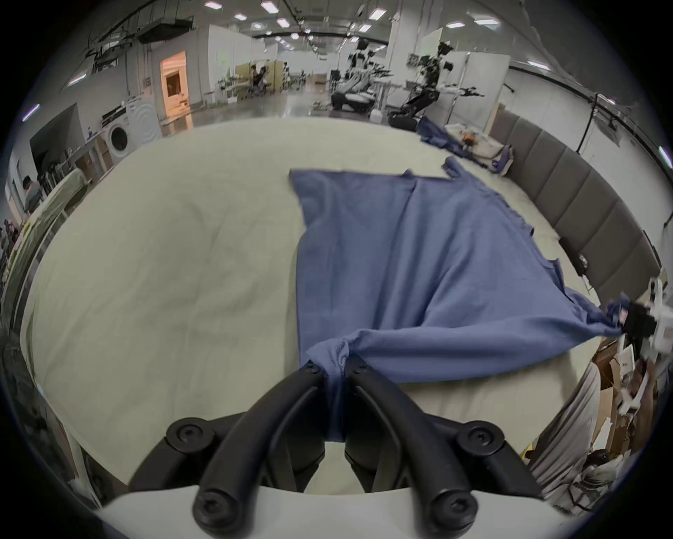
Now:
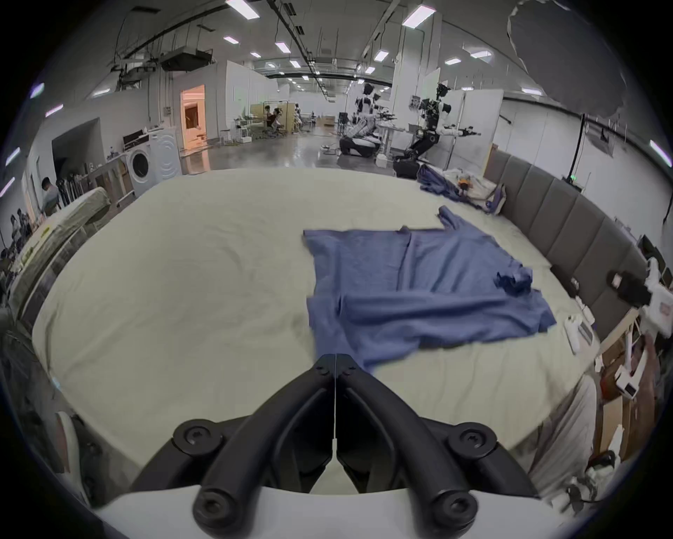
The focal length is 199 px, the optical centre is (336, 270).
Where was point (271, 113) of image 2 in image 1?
[258, 72]
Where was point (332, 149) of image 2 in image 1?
[323, 105]
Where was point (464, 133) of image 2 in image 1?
[466, 92]
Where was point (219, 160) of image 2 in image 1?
[203, 121]
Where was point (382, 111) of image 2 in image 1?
[377, 67]
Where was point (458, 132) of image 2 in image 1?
[460, 92]
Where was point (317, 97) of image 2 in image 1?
[307, 55]
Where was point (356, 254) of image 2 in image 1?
[351, 199]
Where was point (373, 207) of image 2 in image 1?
[369, 152]
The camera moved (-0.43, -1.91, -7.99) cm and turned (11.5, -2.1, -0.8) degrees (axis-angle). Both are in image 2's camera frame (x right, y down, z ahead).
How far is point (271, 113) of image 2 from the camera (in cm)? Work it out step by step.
Same point in image 1: (258, 72)
Lens distortion: too large to triangulate
Estimated depth ≈ 494.0 cm
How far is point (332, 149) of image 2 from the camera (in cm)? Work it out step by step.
Same point in image 1: (323, 105)
Lens distortion: too large to triangulate
Estimated depth ≈ 378.2 cm
